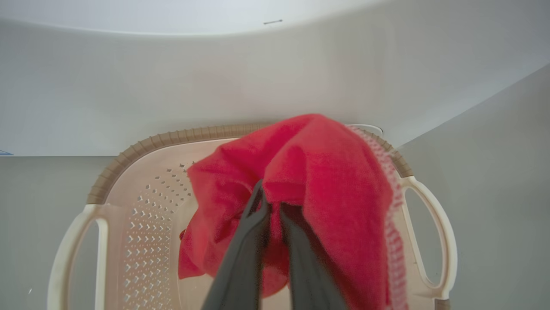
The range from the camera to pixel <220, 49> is 12.7cm.
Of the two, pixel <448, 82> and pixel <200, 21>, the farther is pixel <448, 82>.
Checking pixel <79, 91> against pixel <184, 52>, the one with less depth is pixel <184, 52>.
